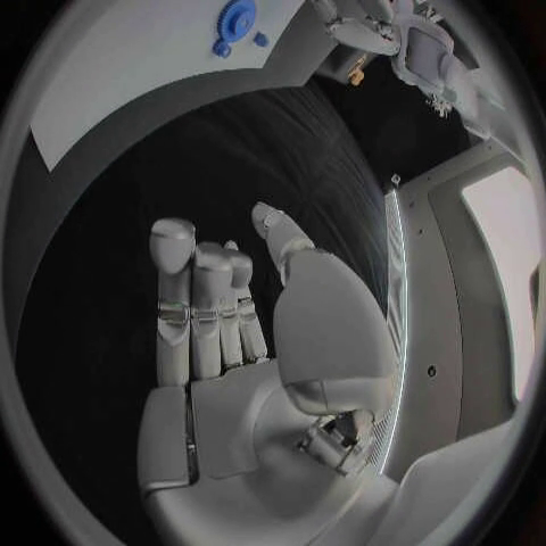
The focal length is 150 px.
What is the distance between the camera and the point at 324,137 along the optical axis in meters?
1.226

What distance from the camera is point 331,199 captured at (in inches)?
43.53

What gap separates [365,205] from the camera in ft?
4.888

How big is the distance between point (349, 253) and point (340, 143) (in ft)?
3.565

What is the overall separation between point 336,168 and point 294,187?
67.1cm

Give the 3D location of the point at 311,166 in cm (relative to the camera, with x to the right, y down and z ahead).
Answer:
(32.0, -64.3, 102.7)

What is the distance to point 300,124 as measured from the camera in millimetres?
1050

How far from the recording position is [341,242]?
1.104 m

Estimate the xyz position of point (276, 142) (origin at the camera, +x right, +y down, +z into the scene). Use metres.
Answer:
(0.055, -0.688, 0.874)

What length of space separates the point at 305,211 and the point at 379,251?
4.096 ft

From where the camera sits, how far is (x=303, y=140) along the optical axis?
1.027m

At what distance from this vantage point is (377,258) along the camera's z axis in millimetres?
1477

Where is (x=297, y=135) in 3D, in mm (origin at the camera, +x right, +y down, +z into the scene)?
(224, -853, 999)

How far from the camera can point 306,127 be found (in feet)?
3.565

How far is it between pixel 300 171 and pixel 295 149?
0.495ft

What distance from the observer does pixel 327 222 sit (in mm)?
1036
